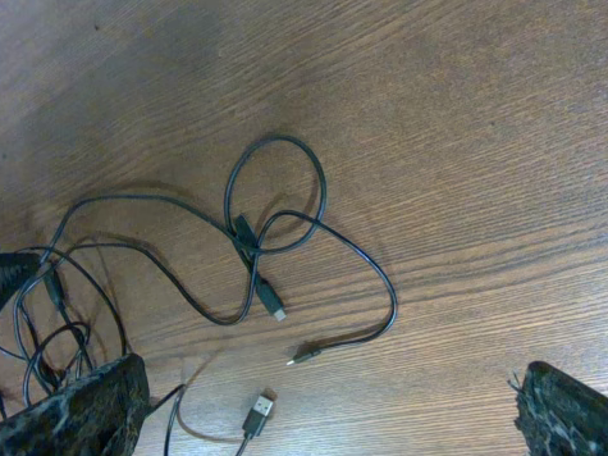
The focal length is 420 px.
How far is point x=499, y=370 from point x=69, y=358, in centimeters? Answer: 40.4 centimeters
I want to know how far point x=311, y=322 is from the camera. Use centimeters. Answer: 31.0 centimeters
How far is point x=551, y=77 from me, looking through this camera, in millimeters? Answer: 227 millimeters
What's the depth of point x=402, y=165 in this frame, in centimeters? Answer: 27.0 centimeters
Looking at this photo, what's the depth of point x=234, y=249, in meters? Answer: 0.336 meters
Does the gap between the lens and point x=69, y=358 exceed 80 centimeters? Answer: No
